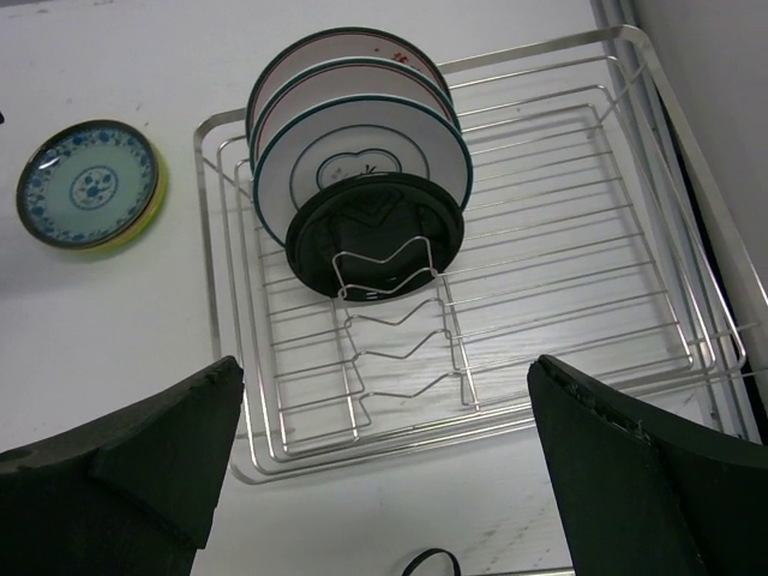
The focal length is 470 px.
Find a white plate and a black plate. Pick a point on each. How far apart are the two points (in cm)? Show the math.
White plate: at (348, 137), depth ≈ 35.6 cm
Black plate: at (366, 215), depth ≈ 37.0 cm
Difference across the image ≈ 5.8 cm
Depth difference = 37.0 - 35.6 = 1.4 cm
Total distance = sqrt(difference across the image^2 + depth difference^2) = sqrt(5.8^2 + 1.4^2) = 6.0 cm
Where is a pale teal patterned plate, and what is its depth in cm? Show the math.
Position in the image: (89, 180)
Edges: (35, 236), (138, 133)
Size in pixels = sqrt((138 - 35)^2 + (236 - 133)^2) = 146 px
Physical size ≈ 14.9 cm
Depth = focal length * physical size / size in pixels = 470 * 14.9 / 146 = 48.0 cm
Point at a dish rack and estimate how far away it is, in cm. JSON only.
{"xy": [580, 267], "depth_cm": 45.8}
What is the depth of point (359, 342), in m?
0.451
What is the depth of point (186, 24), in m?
0.573
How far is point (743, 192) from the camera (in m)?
0.441
